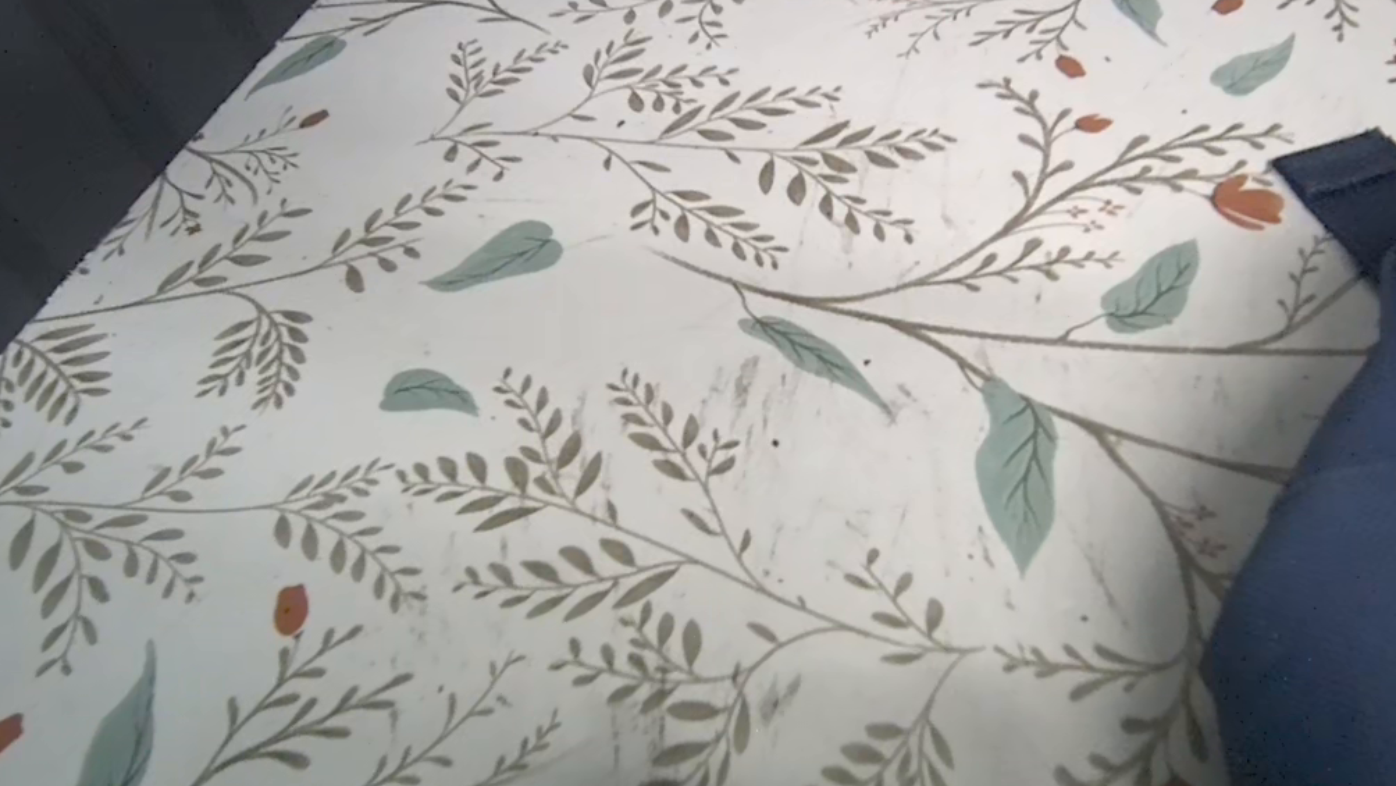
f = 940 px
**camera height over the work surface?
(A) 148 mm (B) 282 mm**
A

